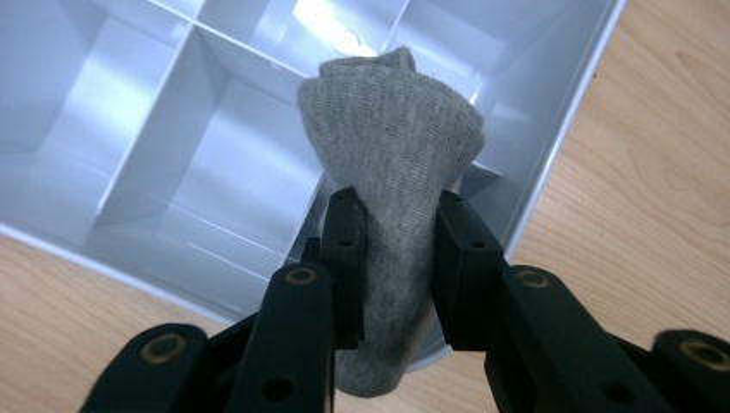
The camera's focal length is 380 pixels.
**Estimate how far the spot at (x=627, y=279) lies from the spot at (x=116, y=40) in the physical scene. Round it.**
0.29 m

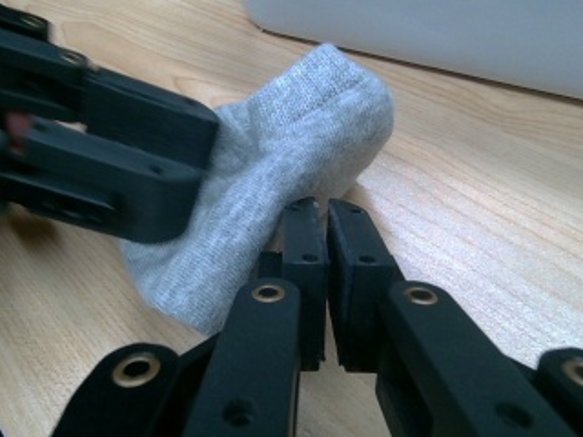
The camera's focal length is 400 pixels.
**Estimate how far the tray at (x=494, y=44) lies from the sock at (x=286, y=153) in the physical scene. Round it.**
0.11 m

